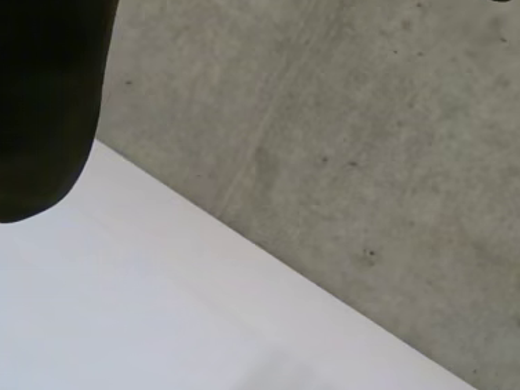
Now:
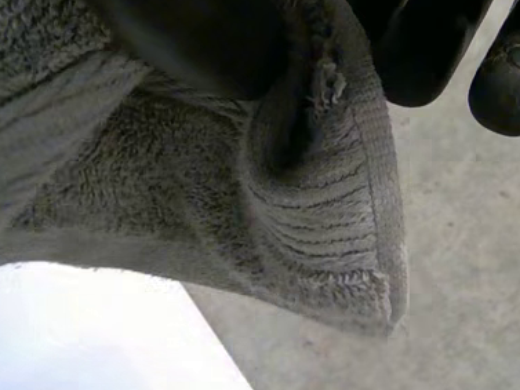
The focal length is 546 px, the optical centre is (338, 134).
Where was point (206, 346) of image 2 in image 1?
[418, 367]
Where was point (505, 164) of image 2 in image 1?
out of view
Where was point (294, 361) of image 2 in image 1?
[517, 346]
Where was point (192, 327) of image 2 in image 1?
[395, 352]
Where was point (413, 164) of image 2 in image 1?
out of view
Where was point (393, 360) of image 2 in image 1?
out of view
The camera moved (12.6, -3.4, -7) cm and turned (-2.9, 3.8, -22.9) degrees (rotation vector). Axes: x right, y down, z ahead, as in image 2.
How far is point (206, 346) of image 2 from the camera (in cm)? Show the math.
Same point in image 1: (418, 367)
Lens distortion: small
Corrected for the turn = (418, 367) rotated by (2.9, -3.8, 22.9) degrees = (292, 341)
Disparity in x = 292 - 206 = 86 px
Pixels from centre = 292 - 338 = -46 px
Depth = (focal length * move right - pixels from centre * move ahead) / disparity = (546 * 12.6 - (-46) * (-7)) / 86 = (6879.6 - 322) / 86 = 6557.6 / 86 = 76.3 cm
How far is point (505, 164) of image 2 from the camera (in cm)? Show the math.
Same point in image 1: out of view, so can't triangulate
Estimated depth ~ 68.7 cm
